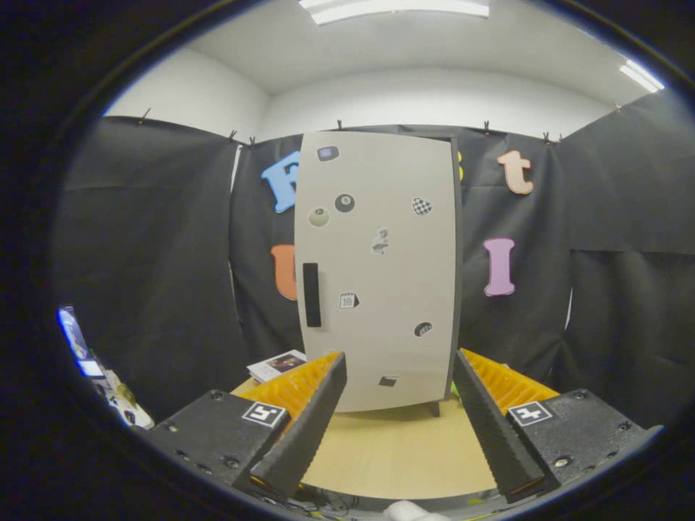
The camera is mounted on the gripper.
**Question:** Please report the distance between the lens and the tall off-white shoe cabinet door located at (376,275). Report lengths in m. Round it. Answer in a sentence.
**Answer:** The z-distance from the camera to the tall off-white shoe cabinet door located at (376,275) is 0.49 m.

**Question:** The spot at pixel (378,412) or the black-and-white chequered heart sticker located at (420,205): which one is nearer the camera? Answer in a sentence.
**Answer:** From the camera's viewpoint, the closer of the spot at pixel (378,412) and the black-and-white chequered heart sticker located at (420,205) is the black-and-white chequered heart sticker located at (420,205).

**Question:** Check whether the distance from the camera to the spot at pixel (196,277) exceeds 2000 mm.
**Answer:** No

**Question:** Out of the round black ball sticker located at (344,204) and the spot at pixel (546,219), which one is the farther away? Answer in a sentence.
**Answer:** Between the round black ball sticker located at (344,204) and the spot at pixel (546,219), the greater distance from the camera belongs to the spot at pixel (546,219).

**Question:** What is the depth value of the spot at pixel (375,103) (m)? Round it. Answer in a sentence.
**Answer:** The range from the camera to the spot at pixel (375,103) is 1.14 m.

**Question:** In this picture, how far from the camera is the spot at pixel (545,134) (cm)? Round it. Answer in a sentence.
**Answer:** Relative to the camera, the spot at pixel (545,134) sits at a depth of 83 cm.

